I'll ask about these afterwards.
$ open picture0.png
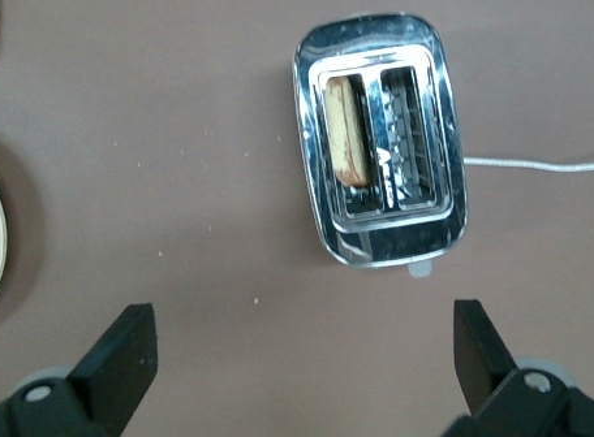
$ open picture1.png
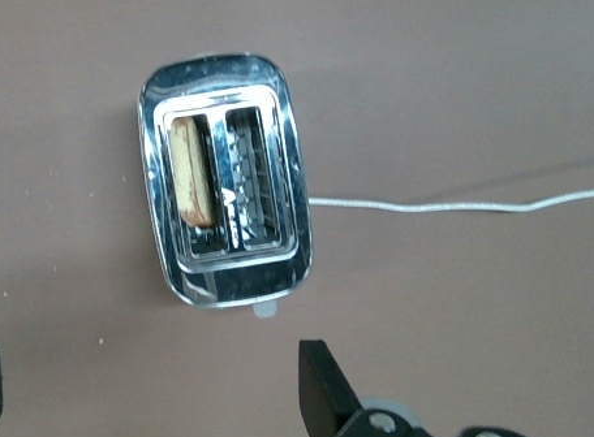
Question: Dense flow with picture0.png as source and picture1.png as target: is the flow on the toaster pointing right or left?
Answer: left

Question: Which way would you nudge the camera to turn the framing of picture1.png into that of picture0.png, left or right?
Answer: left

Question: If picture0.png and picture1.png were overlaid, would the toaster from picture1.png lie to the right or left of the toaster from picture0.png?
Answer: left

